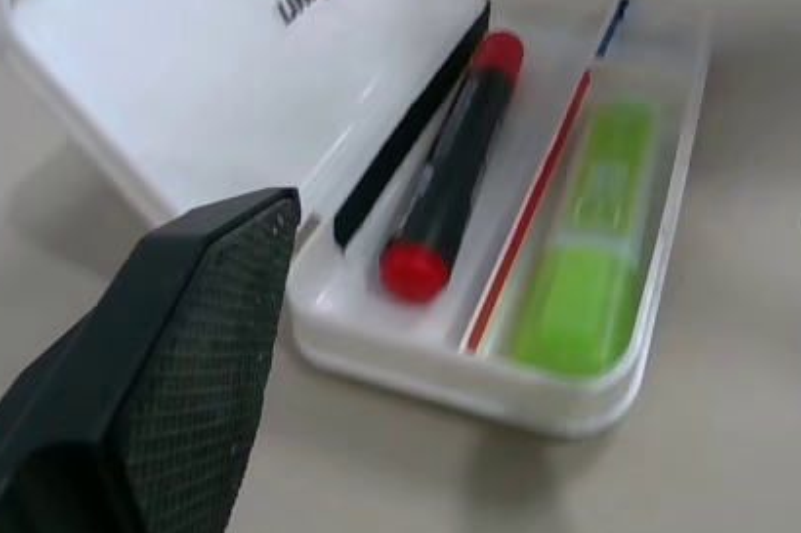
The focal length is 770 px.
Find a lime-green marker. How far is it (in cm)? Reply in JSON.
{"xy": [575, 323], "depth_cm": 19.5}
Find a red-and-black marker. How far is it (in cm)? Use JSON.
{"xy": [419, 254], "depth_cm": 20.7}
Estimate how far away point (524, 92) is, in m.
0.286
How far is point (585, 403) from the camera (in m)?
0.175
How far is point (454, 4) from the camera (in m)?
0.282
